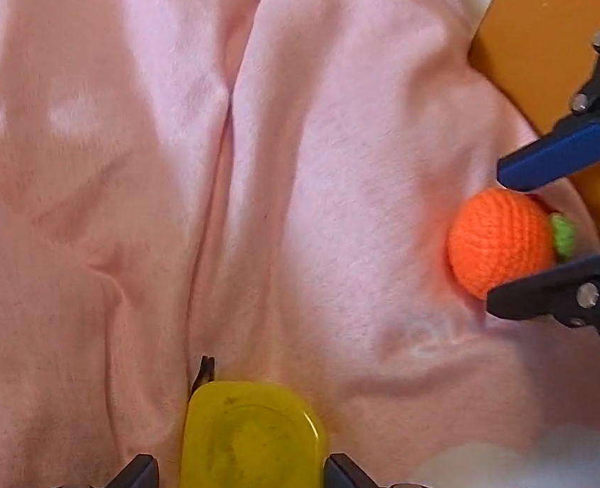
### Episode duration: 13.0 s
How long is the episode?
The episode lasts 13.0 s.

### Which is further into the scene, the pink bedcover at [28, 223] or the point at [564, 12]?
point at [564, 12]

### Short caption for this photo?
Gripper around a crocheted orange on pink fabric

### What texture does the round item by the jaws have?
knitted or crocheted yarn

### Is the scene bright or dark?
fairly bright

